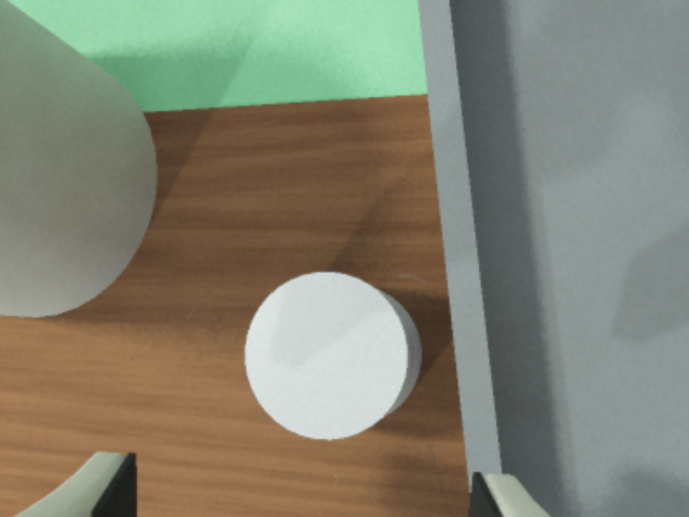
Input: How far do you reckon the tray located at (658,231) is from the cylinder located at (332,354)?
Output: 8 centimetres
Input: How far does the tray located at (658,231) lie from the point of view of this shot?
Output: 16 centimetres
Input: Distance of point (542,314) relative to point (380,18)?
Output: 9 centimetres
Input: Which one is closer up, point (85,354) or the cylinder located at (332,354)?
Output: The cylinder located at (332,354)
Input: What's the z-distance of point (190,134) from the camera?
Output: 19 centimetres
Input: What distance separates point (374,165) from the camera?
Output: 18 centimetres
